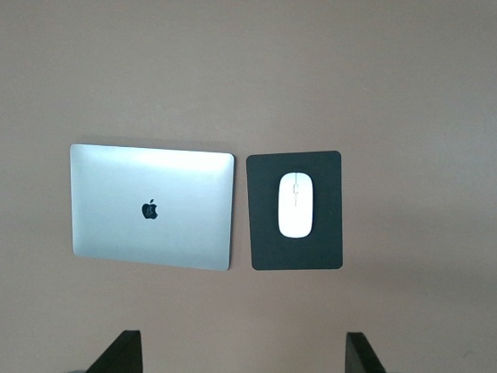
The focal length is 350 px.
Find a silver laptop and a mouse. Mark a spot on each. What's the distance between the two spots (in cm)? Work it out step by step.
Silver laptop: at (148, 205), depth ≈ 63.1 cm
Mouse: at (295, 188), depth ≈ 59.2 cm
Gap in the image plane ≈ 26.5 cm
Depth gap = 63.1 - 59.2 = 3.9 cm
Straight-line distance = sqrt(gap in the image plane^2 + depth gap^2) = sqrt(26.5^2 + 3.9^2) = 26.8 cm
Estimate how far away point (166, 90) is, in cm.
60.6
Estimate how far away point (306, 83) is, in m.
0.583
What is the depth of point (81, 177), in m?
0.637
